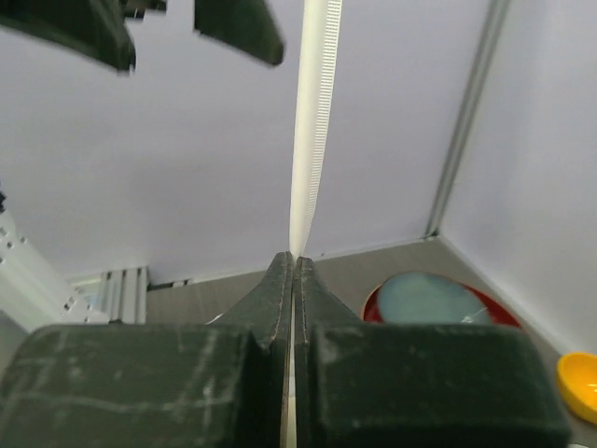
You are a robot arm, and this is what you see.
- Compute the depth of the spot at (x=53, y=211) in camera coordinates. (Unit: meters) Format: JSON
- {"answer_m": 0.658}
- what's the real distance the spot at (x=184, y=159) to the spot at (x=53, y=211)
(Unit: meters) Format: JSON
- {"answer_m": 0.253}
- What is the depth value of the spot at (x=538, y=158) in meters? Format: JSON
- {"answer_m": 0.682}
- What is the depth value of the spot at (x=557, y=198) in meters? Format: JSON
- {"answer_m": 0.657}
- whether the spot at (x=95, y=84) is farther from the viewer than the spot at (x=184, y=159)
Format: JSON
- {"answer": false}
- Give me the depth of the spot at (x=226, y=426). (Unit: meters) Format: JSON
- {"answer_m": 0.032}
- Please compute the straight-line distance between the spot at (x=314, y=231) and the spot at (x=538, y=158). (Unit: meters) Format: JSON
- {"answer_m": 0.478}
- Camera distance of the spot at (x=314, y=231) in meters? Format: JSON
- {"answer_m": 0.874}
